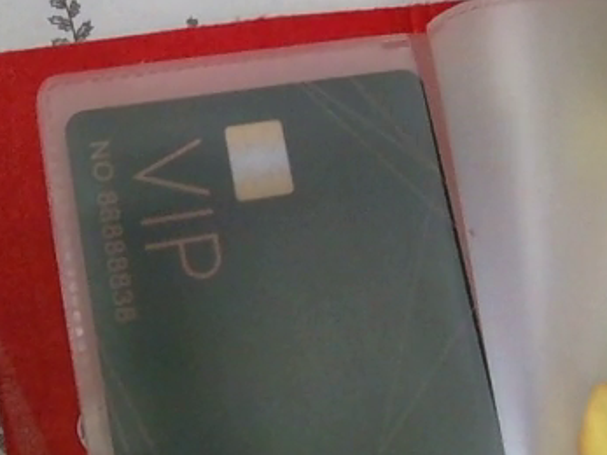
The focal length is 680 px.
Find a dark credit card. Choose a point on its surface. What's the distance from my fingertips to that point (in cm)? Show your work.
Where the fingertips would meet: pixel (274, 425), depth ≈ 9.4 cm
Dark credit card: pixel (303, 419), depth ≈ 9.4 cm
Ahead = object depth - fingertip depth = 9.4 - 9.4 = 0.0 cm
Right of the fingertips ≈ 0.4 cm
Down from the fingertips ≈ -0.1 cm
Total distance = √(ahead² + right² + down²) = √(0.0² + 0.4² + (-0.1)²) = 0.4 cm
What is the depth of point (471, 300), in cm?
10.2
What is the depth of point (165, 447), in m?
0.092
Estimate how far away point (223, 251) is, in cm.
9.7
